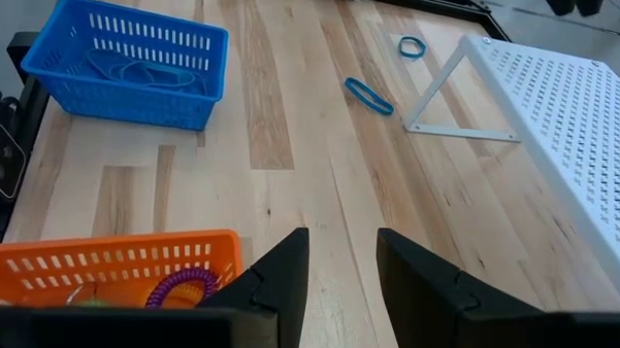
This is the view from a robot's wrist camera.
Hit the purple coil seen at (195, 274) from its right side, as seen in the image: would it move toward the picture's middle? No.
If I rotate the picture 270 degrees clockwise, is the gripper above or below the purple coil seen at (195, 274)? Above.
